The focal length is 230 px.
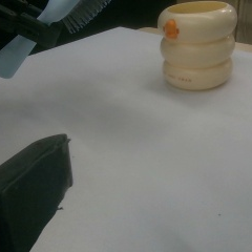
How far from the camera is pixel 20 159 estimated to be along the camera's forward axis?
0.07 m

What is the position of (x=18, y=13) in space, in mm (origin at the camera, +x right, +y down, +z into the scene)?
(-122, -131, 284)

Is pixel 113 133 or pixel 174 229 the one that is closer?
pixel 174 229

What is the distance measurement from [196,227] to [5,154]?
216 mm

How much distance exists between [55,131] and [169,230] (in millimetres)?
186

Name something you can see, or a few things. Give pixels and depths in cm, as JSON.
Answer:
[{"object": "brush", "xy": [24, 42], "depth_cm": 28.9}, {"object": "cup", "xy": [196, 44], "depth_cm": 27.2}]

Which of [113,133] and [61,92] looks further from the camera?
[61,92]

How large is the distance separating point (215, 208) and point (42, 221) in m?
0.14

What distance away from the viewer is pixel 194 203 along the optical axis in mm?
173

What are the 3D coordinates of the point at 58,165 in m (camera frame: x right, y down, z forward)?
(-0.022, 0.013, 0.080)

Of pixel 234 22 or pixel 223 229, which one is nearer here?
pixel 223 229

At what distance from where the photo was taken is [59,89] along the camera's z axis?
0.38 m

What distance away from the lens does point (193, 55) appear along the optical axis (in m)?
0.28

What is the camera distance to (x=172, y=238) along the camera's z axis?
0.508 feet

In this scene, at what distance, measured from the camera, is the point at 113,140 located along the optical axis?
0.26 m

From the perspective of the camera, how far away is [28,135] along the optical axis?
0.29 metres

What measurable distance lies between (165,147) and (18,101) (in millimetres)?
253

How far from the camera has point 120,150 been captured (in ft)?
0.79
